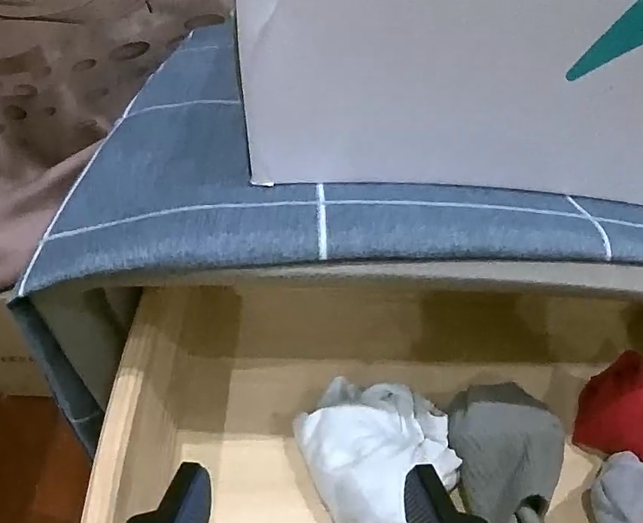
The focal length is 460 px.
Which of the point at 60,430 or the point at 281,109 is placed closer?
the point at 281,109

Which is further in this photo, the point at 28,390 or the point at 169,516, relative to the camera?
the point at 28,390

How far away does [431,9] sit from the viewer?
0.518ft

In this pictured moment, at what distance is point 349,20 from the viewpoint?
0.531 ft

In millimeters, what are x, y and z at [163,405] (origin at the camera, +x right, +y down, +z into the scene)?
(-90, 79, 242)

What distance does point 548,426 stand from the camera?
24.0 centimetres

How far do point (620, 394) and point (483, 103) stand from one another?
0.642ft

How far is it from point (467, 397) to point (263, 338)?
0.488ft

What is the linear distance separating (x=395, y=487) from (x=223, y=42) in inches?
15.18

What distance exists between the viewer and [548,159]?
0.673 ft

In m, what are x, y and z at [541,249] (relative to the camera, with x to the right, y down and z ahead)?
(0.093, -0.008, 0.181)

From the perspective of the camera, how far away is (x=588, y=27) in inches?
6.15

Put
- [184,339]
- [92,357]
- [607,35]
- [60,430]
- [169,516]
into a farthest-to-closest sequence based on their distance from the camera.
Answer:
[60,430], [184,339], [92,357], [607,35], [169,516]

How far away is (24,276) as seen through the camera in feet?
0.572

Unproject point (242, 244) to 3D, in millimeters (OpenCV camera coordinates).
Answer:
(-30, -7, 174)

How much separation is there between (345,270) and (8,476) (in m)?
0.655

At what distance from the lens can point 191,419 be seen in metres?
0.274

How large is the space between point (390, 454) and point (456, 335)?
13.4cm

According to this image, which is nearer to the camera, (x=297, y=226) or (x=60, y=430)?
(x=297, y=226)

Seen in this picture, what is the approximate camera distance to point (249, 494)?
24.0 centimetres

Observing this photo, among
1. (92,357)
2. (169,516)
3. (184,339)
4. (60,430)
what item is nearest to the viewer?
(169,516)

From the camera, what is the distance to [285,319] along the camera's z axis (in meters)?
0.338

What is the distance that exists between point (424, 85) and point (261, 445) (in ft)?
0.715
